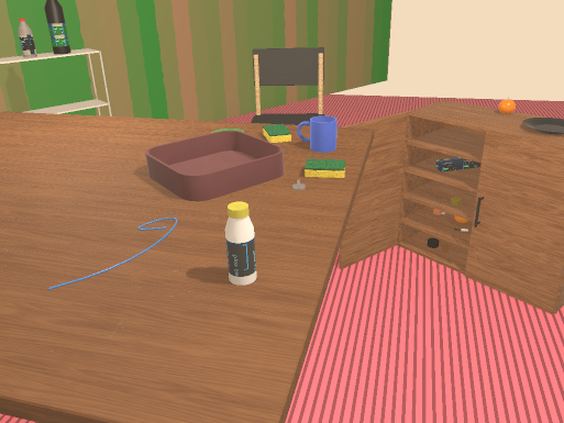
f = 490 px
The camera sees point column 190, row 168 at a depth of 116.6 centimeters.
Out of the bottle located at column 240, row 245 and point column 230, row 200, closest to the camera is the bottle located at column 240, row 245.
Straight-line distance, the bin located at column 213, row 158 to the sponge located at column 324, row 168: 30.3 centimeters.
The bin located at column 213, row 158 lies at roughly 122.6 centimeters from the camera.
The z-distance from the camera to the sponge located at column 324, row 168 is 108.7 centimeters.
Ranking point column 429, row 323 and point column 316, row 173 by depth, the farther comes out as point column 429, row 323.
